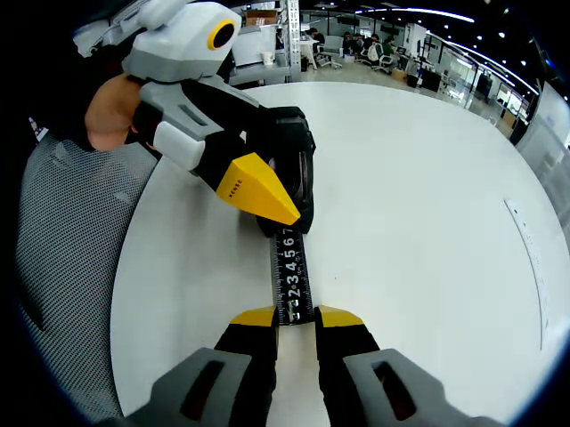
Question: What is the distance between the camera and the blade seen at (x=290, y=271)? Answer in centimeters. Just the number.
Answer: 11.9

Question: please estimate depth for the surface at (x=428, y=129)
Answer in centimeters. Just the number.
Answer: 26.9

Question: quick q: the surface at (x=314, y=257) under 20 cm from the cam? Write 1 for yes and 0 for no.
Answer: 1

Question: From where the camera is, is the surface at (x=199, y=320) the more distant one compared to the surface at (x=360, y=72)? Write 1 for yes and 0 for no.
Answer: 0

Question: Which is nearer to the camera, would you say: the surface at (x=131, y=210) or the surface at (x=283, y=313)?
Answer: surface at (x=283, y=313)

